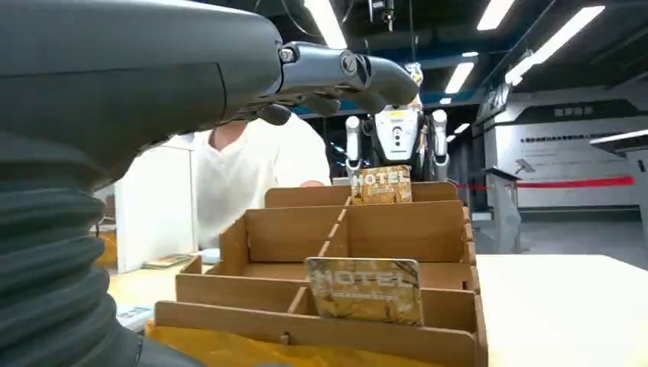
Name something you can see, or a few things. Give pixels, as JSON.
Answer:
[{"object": "upright card", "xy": [365, 289]}]

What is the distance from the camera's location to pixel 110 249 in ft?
2.004

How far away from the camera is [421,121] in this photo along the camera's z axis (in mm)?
2100
